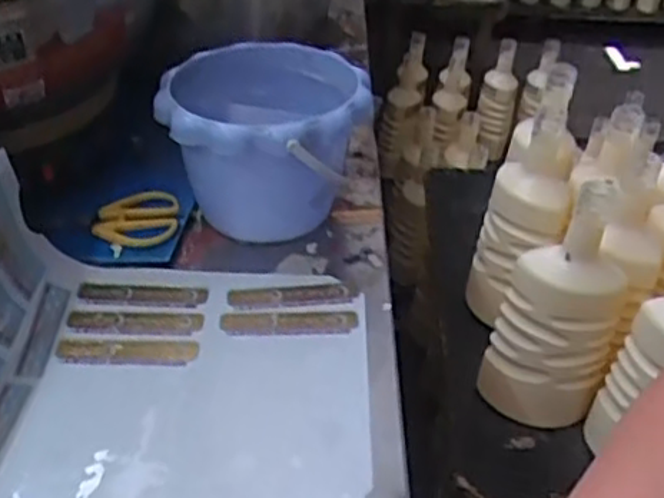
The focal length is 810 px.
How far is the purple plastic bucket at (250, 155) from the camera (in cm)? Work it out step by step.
Endpoints: (153, 113), (373, 113)
Actual size ≈ 16.9 cm
Size in pixels = 373 − 153 = 220 px
Depth = focal length × actual size / size in pixels = 810 × 16.9 / 220 = 62.2 cm
